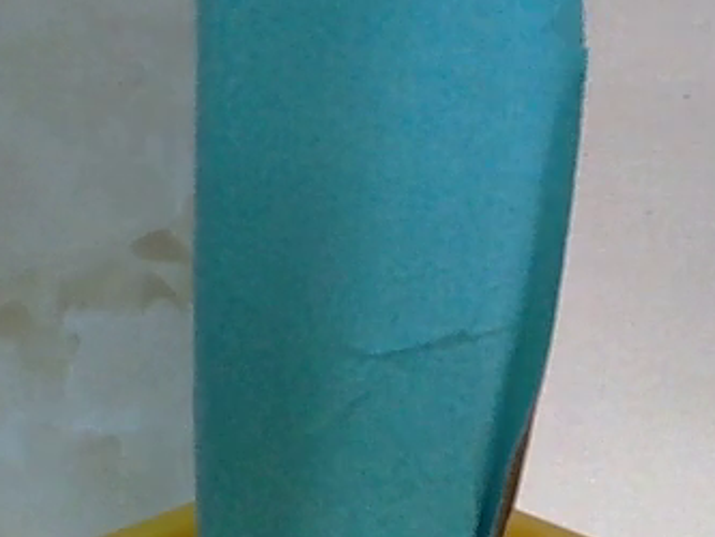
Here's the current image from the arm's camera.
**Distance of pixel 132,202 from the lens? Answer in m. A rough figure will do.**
around 0.19 m

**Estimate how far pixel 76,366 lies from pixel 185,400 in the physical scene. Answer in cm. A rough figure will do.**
around 3 cm

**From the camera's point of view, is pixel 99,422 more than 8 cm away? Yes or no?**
yes

